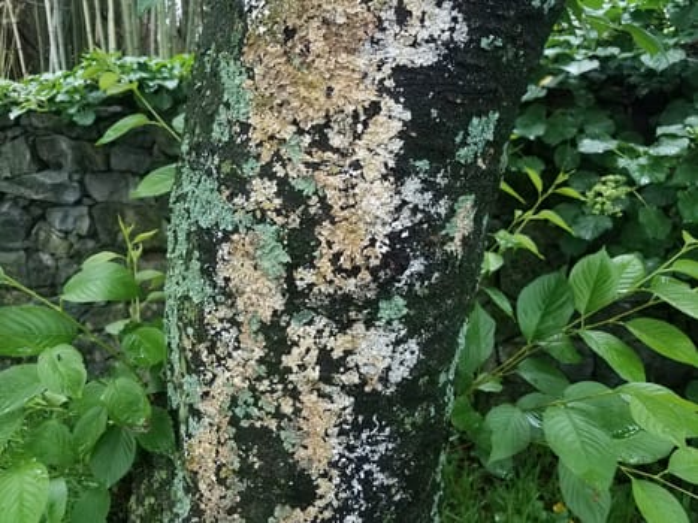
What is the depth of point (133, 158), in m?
2.758
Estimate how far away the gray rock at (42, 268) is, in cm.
275.8
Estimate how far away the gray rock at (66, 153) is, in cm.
272.3
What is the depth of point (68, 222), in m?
2.750
